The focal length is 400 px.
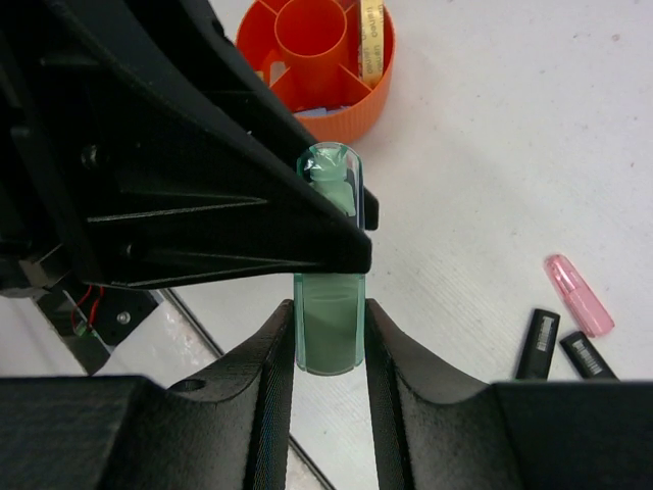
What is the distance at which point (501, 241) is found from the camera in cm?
41.0

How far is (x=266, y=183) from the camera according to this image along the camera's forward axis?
0.353 ft

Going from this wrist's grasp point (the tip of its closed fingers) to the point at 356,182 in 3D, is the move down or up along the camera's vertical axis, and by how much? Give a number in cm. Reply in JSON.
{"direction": "up", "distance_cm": 4.0}

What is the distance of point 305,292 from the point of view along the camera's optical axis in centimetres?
13.6

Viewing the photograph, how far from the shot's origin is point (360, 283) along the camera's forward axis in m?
0.139

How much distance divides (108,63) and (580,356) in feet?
1.397

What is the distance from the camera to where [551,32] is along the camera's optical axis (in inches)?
17.04

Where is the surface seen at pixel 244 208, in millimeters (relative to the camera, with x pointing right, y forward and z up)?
(-25, 113, 12)

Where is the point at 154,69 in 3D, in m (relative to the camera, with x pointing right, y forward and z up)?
(-0.042, 0.092, 0.042)

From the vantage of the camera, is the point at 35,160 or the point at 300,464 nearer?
the point at 35,160

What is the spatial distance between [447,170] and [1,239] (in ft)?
1.285

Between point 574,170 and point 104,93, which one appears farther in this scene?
point 574,170

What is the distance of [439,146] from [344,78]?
0.436 ft

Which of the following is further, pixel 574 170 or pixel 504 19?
pixel 504 19

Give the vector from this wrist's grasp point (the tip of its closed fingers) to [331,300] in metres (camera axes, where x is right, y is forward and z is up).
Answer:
(0.000, -0.012, 0.001)

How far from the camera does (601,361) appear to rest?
14.64 inches

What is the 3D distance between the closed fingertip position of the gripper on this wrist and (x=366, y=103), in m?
0.262

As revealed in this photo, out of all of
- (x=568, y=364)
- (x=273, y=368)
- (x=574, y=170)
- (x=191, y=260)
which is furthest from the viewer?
(x=574, y=170)

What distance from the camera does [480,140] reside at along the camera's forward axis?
0.427 meters

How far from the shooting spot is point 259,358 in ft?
0.293

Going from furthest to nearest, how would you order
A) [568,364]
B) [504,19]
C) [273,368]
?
[504,19] > [568,364] > [273,368]

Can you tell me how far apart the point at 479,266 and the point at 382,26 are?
243mm

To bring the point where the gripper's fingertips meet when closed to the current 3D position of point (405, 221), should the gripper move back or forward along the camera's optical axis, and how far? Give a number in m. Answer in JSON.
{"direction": "forward", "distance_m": 0.276}

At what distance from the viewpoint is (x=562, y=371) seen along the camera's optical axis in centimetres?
38.4

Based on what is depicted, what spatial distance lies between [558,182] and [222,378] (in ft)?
1.408

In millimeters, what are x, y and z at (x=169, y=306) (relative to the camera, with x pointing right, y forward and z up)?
(-181, 439, -61)

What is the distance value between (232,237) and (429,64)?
1.341ft
